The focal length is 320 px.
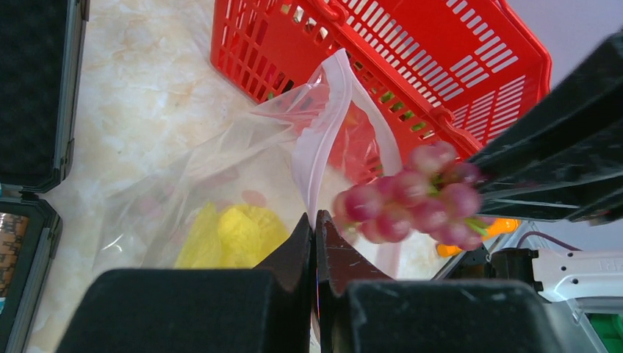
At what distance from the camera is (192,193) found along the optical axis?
397 mm

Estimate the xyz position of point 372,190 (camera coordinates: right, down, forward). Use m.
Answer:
(0.028, 0.007, 0.156)

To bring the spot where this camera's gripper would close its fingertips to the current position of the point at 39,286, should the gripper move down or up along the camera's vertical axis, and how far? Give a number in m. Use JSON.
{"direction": "down", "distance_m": 0.084}

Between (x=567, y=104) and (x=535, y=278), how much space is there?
397 mm

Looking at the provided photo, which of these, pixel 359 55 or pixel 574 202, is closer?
pixel 574 202

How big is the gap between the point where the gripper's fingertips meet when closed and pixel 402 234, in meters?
0.043

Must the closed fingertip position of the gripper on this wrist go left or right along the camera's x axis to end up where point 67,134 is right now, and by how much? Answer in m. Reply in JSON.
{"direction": "left", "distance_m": 0.239}

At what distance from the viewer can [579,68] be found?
0.143 m

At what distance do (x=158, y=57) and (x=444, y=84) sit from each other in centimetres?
50.1

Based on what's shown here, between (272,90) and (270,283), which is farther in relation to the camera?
(272,90)

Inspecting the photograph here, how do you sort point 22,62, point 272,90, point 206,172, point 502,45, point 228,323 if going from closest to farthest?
1. point 228,323
2. point 22,62
3. point 206,172
4. point 272,90
5. point 502,45

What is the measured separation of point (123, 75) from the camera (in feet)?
1.376

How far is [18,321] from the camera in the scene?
26.5cm

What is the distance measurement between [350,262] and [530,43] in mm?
572

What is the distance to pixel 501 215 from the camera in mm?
197

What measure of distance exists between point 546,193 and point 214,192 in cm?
33.6

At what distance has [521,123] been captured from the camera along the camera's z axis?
167 mm

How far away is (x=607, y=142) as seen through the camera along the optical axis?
0.439ft

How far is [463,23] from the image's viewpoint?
1.696 ft

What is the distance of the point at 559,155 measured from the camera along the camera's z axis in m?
0.152

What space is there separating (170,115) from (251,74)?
124 millimetres

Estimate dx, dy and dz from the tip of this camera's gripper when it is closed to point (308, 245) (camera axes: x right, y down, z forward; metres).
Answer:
(-0.002, 0.003, -0.047)

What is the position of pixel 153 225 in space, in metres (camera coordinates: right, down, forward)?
(-0.196, 0.059, 0.380)

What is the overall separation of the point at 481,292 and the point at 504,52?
618 mm

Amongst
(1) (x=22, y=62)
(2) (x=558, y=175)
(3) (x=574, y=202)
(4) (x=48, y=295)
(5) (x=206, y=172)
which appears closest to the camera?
(2) (x=558, y=175)

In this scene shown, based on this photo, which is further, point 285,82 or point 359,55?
point 285,82

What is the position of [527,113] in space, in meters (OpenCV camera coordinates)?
(0.112, -0.033, 0.166)
